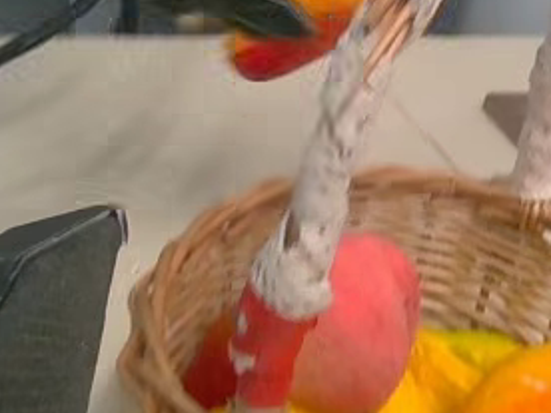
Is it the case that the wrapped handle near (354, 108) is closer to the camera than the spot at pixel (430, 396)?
yep
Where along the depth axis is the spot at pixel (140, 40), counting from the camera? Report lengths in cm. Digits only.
66.2
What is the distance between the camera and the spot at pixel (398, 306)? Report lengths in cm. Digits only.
28.0
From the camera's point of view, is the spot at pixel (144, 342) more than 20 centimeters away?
yep
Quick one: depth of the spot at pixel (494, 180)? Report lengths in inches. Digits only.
13.5
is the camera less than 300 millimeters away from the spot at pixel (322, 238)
yep
